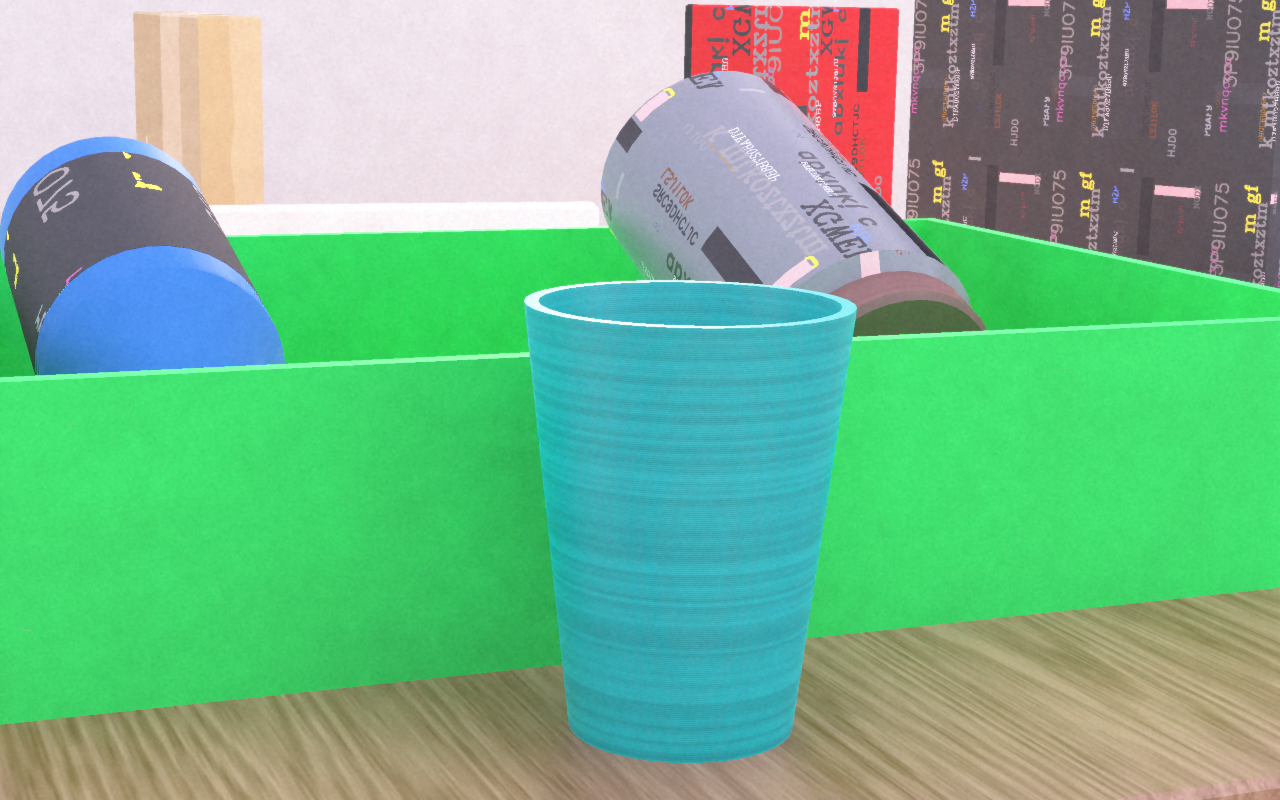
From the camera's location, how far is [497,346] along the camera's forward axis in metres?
0.744

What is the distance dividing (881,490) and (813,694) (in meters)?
0.065

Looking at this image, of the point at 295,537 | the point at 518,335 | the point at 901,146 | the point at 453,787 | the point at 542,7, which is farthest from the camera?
the point at 542,7

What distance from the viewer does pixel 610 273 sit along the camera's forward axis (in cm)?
75.5

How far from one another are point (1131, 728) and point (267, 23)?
13.366 ft

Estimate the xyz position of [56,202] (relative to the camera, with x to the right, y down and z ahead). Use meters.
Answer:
(-0.167, -0.057, 0.593)

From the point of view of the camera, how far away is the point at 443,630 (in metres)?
0.481

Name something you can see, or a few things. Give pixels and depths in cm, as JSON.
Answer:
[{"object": "bottle", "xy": [126, 267], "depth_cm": 54.0}]

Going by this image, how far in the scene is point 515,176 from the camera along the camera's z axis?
4108 mm

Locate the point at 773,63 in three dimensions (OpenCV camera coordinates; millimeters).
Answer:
(50, -126, 773)

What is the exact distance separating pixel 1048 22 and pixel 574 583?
2.113 feet

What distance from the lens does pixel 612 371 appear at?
41.1 cm

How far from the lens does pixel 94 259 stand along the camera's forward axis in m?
0.550

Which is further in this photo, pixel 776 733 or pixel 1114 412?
pixel 1114 412

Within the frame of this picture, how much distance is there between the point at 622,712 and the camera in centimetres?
43.2

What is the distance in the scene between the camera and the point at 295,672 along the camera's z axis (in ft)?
1.541

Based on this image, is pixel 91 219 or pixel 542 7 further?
pixel 542 7
